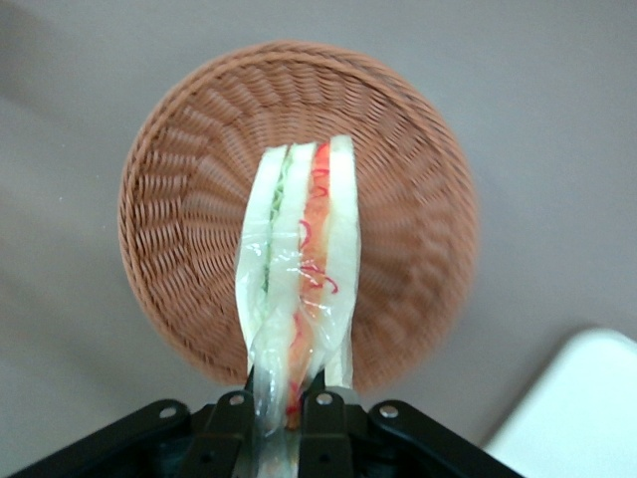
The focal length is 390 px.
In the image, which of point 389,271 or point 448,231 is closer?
point 448,231

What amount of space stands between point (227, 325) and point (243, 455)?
0.930ft

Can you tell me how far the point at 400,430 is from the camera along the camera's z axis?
0.100 meters

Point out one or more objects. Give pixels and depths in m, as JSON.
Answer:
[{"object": "wrapped sandwich", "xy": [302, 268], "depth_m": 0.155}]

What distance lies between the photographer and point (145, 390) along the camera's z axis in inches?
16.30

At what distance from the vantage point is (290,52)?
0.931ft

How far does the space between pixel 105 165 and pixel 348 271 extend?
0.326 meters

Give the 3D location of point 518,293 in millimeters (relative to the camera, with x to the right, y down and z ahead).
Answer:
(176, 44, 344)

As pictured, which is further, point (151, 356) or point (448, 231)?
point (151, 356)

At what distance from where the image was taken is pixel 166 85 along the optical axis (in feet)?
1.163

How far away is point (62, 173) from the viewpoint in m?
0.383

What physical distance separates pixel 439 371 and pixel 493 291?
92 millimetres

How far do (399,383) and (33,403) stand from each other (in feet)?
1.343

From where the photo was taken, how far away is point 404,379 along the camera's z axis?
37.3cm

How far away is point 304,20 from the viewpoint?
12.95 inches

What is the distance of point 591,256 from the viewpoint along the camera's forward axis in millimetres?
331

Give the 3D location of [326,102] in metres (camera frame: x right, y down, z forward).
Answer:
(0.005, -0.119, 0.322)

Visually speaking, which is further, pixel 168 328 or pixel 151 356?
pixel 151 356
